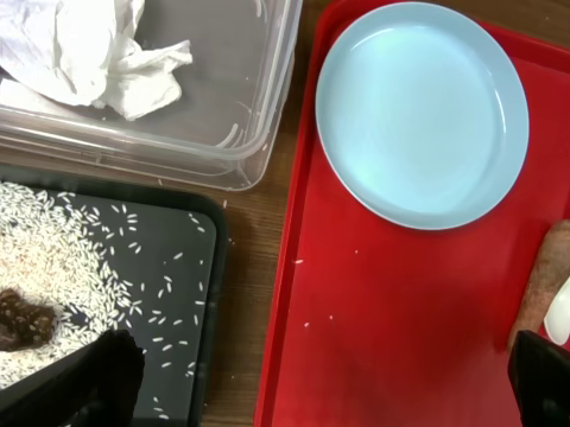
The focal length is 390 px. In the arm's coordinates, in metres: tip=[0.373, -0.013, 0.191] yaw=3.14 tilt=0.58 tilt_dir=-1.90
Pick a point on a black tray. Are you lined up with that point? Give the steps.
Black tray: at (189, 279)
Going straight down, the gripper lands at: (268, 283)
Gap right in the image ≈ -0.057 m
Gap up in the image ≈ 0.003 m
Image right, in the arm's axes = (cos(yaw), sin(yaw)) = (cos(3.14), sin(3.14)) = (-1.000, 0.002)
Image up, in the arm's axes = (-sin(yaw), cos(yaw)) = (-0.002, -1.000)
Move = gap right × image right + gap up × image up = -0.057 × (-1.000, 0.002) + 0.003 × (-0.002, -1.000) = (0.057, -0.003) m
New position = tip + move = (0.373, -0.013) + (0.057, -0.003) = (0.430, -0.016) m
Distance to move = √(0.057² + (-0.003)²) = 0.057 m
Lined up (within 0.02 m)? 0.057 ≥ 0.02, so no
